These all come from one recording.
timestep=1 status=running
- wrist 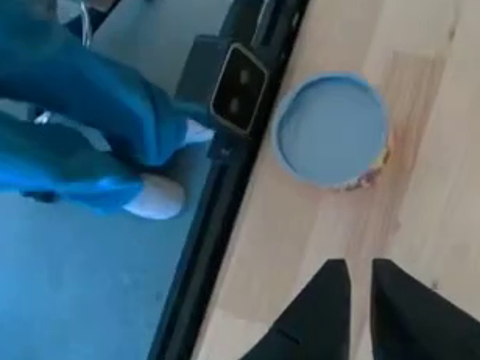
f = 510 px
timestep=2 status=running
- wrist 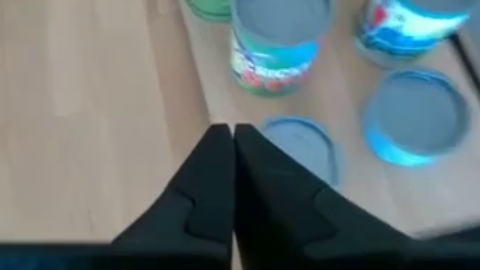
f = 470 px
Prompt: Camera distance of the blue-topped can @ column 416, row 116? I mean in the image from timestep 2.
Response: 31.1 cm.

